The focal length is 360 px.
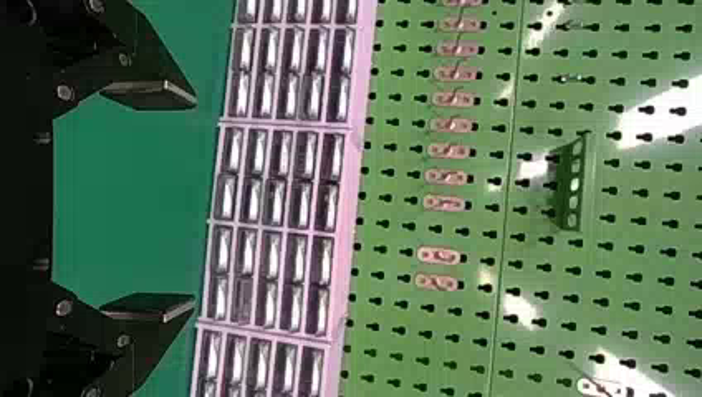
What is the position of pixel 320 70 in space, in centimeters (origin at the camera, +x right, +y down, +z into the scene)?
(-5.0, -20.6, 55.9)

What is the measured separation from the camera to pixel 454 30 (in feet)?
2.244

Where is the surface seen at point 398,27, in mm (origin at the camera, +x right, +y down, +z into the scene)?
(90, -344, 701)

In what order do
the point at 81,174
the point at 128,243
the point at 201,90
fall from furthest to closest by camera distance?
the point at 201,90 > the point at 128,243 > the point at 81,174

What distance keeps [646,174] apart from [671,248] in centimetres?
13.4

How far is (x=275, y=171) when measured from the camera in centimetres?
56.9

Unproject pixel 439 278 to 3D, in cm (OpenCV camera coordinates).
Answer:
(16.2, 14.3, 66.5)

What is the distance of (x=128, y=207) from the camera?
419 mm

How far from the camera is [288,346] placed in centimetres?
54.8

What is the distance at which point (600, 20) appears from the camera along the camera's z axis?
2.108 feet

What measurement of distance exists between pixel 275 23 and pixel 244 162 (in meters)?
0.233

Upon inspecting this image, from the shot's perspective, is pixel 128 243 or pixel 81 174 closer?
pixel 81 174

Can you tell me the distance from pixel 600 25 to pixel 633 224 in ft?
1.190

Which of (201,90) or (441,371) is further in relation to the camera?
(441,371)

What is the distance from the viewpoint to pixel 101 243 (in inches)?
15.12

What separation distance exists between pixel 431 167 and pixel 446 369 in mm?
375

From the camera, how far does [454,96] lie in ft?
2.219

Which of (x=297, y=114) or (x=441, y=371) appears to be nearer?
(x=297, y=114)

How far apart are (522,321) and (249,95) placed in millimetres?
616

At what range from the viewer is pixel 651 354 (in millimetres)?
602

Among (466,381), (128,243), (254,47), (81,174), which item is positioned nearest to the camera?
(81,174)

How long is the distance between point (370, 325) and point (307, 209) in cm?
28.9

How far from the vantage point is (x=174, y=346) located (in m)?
0.526
